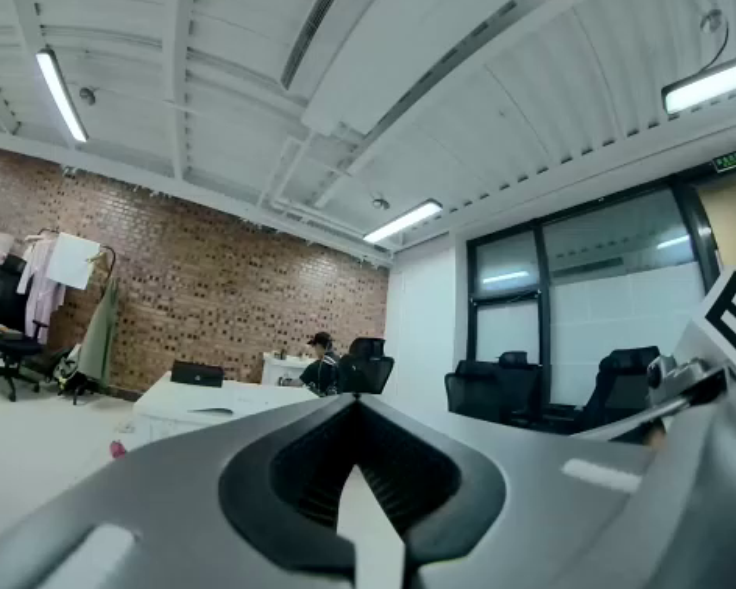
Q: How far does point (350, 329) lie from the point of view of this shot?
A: roughly 343 centimeters
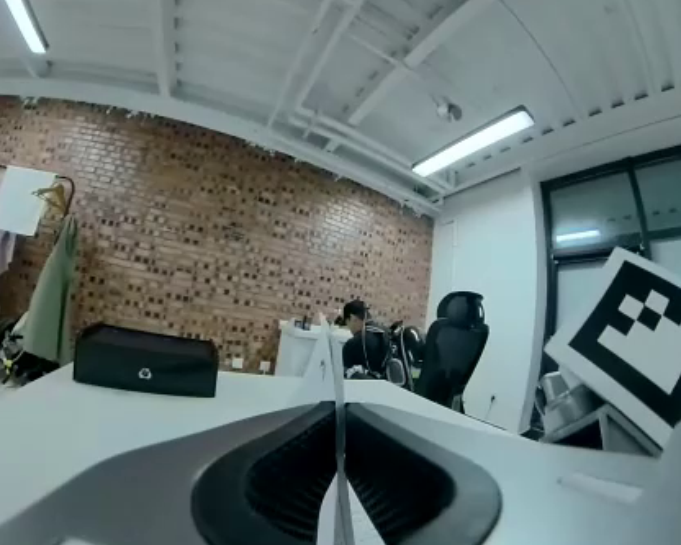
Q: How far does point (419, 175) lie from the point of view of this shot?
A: roughly 260 centimeters
